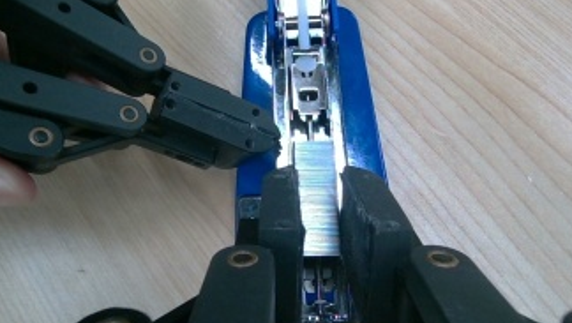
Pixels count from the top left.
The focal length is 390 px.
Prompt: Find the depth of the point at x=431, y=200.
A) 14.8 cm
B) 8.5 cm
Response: A) 14.8 cm

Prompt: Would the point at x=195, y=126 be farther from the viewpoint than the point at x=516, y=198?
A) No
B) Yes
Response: A) No

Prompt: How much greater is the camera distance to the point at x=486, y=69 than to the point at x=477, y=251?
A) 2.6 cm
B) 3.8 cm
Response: A) 2.6 cm

